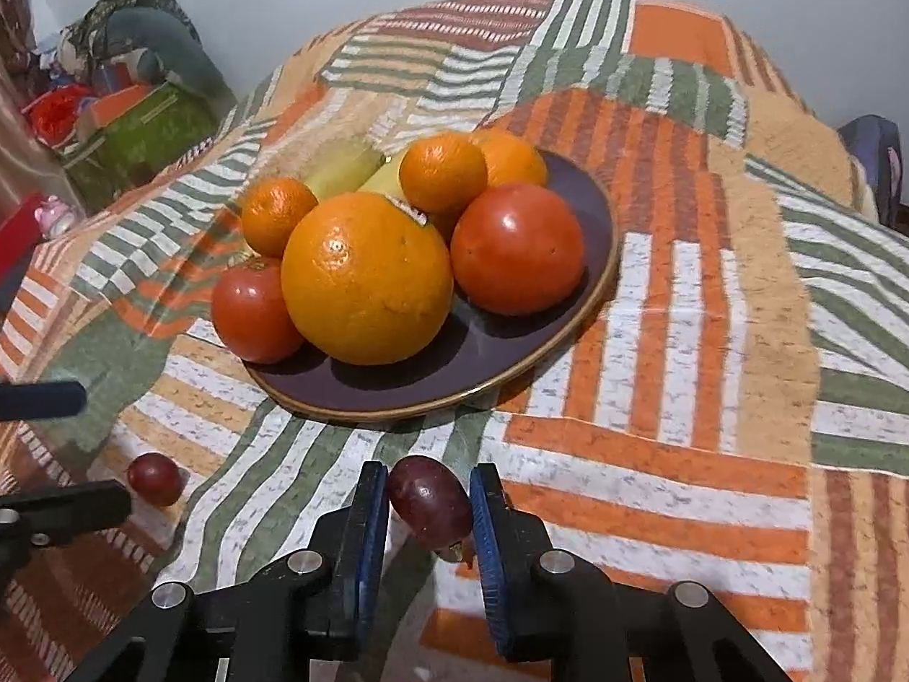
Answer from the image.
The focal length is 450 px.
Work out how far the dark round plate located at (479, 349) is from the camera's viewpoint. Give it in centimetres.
16.4 centimetres

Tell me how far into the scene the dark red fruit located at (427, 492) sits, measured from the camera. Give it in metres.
0.109 metres

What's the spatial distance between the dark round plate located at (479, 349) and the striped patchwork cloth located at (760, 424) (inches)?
4.3 inches

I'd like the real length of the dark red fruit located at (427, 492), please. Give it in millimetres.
26 millimetres

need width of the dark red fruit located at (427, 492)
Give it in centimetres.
1.8 centimetres

